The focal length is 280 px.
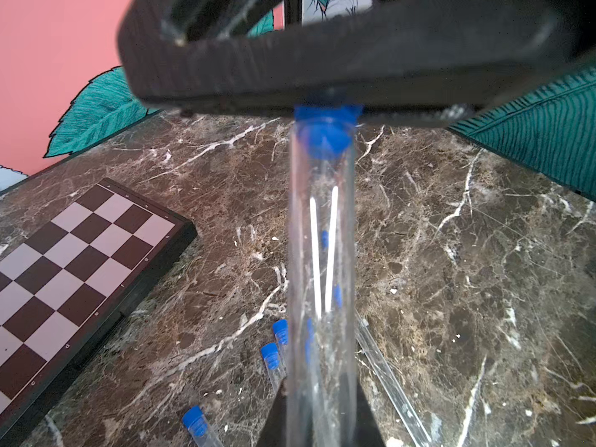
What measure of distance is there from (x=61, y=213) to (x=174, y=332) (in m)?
0.199

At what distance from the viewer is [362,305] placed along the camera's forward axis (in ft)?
1.042

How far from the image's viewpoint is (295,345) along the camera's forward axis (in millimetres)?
65

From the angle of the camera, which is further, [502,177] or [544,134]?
[544,134]

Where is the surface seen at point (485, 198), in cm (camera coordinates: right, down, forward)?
(28.1, -3.5, 40.7)

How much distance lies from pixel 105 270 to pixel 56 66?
30.4cm

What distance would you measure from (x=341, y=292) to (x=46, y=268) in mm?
372

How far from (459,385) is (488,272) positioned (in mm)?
141

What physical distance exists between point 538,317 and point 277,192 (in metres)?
0.354

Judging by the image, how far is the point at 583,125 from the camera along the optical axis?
16.31 inches

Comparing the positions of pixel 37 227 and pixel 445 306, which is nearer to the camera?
pixel 445 306

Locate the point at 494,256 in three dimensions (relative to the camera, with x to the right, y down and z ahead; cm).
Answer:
(25.5, 4.0, 35.2)

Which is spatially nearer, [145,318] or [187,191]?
[145,318]

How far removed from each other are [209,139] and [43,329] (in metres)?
0.315

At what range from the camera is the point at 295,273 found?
0.215 ft

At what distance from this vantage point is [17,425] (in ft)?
0.798

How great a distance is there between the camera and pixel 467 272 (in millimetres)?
339

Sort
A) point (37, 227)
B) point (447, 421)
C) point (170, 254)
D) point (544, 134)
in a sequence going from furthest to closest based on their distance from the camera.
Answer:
point (544, 134)
point (37, 227)
point (170, 254)
point (447, 421)

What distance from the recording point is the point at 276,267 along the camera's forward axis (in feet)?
1.134

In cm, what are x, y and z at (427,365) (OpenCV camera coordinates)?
(13.3, 13.6, 28.1)

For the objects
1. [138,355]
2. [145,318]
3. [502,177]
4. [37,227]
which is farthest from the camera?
[502,177]

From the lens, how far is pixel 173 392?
272 mm

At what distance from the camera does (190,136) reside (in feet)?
1.591
